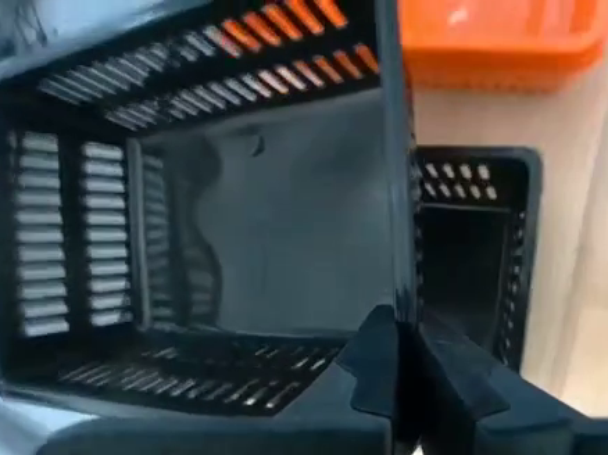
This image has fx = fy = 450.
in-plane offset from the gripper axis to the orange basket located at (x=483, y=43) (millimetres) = right: 40 / up: 74
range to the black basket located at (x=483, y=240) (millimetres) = 230
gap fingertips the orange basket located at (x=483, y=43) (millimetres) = 138
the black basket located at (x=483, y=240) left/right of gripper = right
